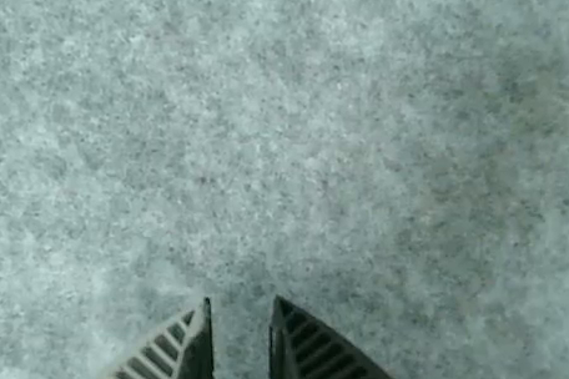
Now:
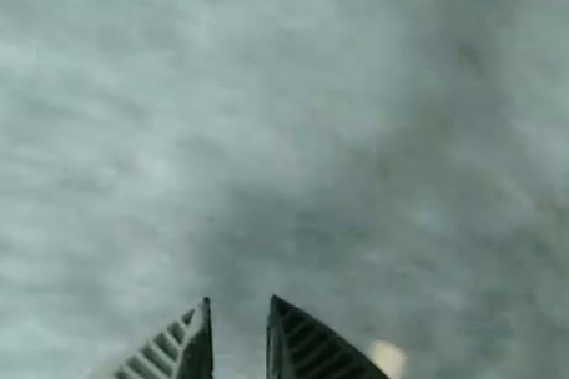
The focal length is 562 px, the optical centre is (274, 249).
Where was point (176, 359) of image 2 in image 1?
on the gripper
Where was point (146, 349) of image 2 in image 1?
on the gripper
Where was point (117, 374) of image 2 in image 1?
on the gripper
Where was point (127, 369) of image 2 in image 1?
on the gripper
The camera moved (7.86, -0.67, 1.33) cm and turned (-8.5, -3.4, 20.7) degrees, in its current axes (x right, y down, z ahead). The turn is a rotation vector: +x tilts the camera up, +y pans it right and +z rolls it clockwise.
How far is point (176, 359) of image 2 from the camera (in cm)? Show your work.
Same point in image 1: it moves with the camera, so can't triangulate
Depth ≈ 10.6 cm
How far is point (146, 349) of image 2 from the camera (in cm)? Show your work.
Same point in image 1: it moves with the camera, so can't triangulate
Depth ≈ 10.8 cm
